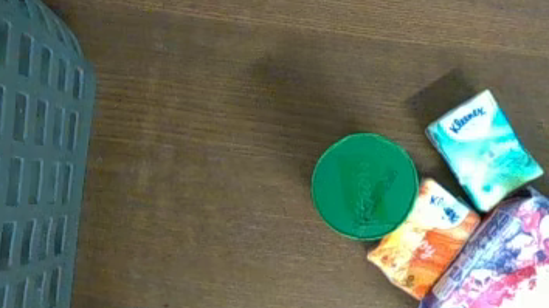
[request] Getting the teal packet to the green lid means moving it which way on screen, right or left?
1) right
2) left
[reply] 2
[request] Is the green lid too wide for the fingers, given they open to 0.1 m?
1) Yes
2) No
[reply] 2
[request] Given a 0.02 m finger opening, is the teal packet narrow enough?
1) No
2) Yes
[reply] 1
